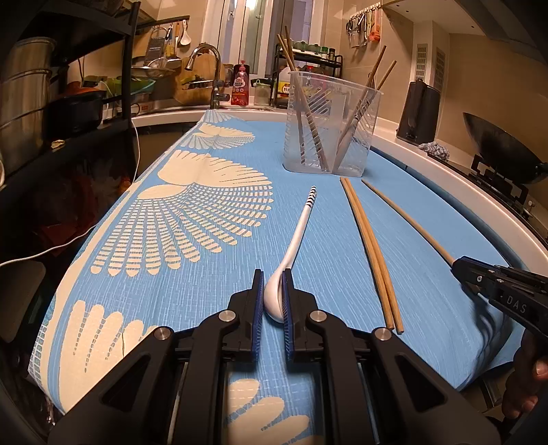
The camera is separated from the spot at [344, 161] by 32.5 centimeters.
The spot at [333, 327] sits 7.1 centimeters from the camera.
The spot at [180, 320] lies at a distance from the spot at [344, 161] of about 32.1 centimeters.
